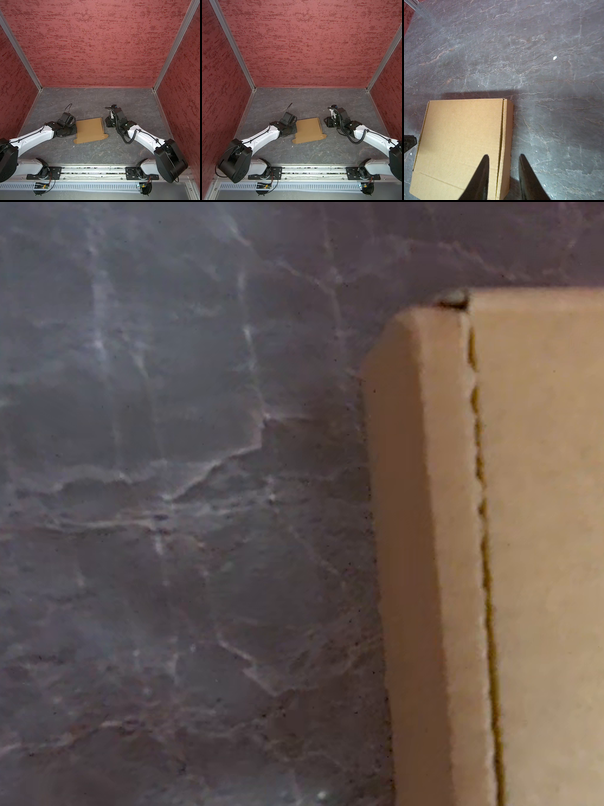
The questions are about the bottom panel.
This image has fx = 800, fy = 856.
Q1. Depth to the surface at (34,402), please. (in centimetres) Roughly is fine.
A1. 13 centimetres

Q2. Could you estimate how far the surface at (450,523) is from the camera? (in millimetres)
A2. 95 millimetres

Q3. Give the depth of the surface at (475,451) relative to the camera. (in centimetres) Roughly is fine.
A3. 10 centimetres

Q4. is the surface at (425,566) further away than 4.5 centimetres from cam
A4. Yes

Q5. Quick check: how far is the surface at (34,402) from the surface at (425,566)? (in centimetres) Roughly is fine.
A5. 6 centimetres

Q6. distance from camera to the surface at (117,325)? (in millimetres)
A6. 132 millimetres

